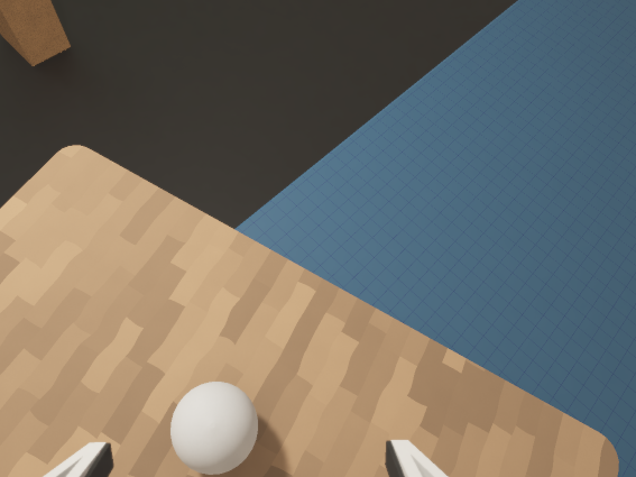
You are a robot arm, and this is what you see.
Q: Relative to my fingertips, how far to the side is the point at (x=629, y=95) (cm)? Number only. Count right as positive.
A: 28.7
Q: My fingers need to get to the point at (x=412, y=184). Left or right, up or down, forward or back, by how much each (cm)? Number only. Use signs: + is right and up and forward.
A: [9.5, 5.3, 19.8]
Q: Up or down in the image to point at the point at (x=66, y=176)?
A: up
Q: For the ball, what's the left/right correction for the gripper (cm)? Number only. Count right as positive.
A: -2.0
Q: Is the point at (x=66, y=176) positioned to the left or right of the gripper in this frame?
A: left
Q: Gripper-frame vertical error to the point at (x=629, y=95) (cm)? Number only. Count up as positive.
A: 12.0
